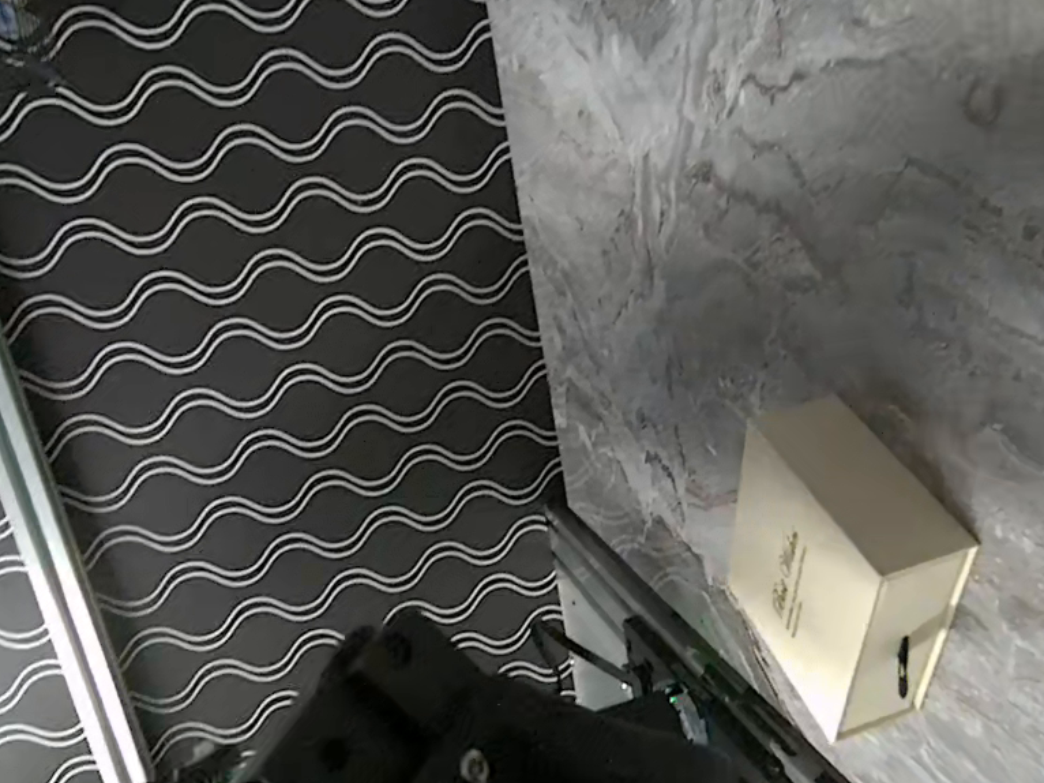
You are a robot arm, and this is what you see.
Verify: width of the box located at (847, 579) > 140 millimetres? No
